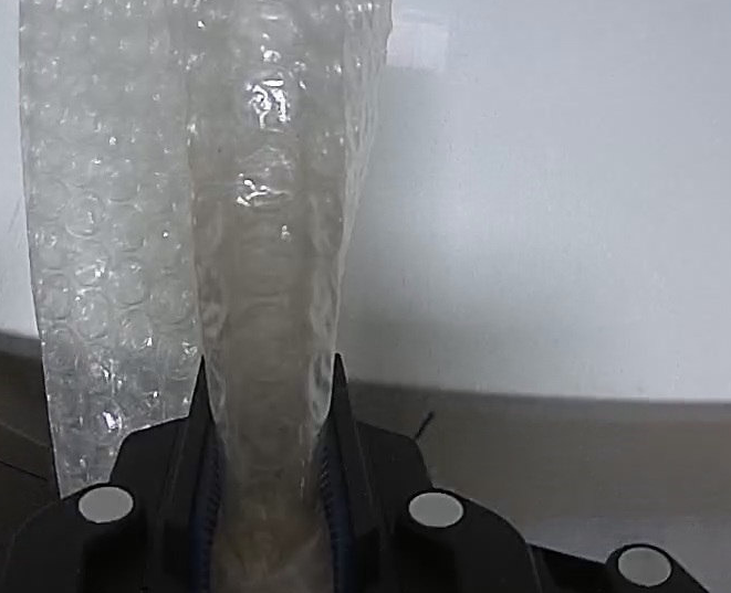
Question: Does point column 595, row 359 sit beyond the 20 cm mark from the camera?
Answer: Yes.

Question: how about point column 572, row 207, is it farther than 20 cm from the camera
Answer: Yes.

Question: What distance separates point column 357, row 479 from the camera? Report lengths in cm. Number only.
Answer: 8.9

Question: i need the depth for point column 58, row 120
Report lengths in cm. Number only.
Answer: 13.5

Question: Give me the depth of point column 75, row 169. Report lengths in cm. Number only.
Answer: 13.4

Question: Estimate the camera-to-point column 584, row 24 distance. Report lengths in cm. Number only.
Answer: 33.9

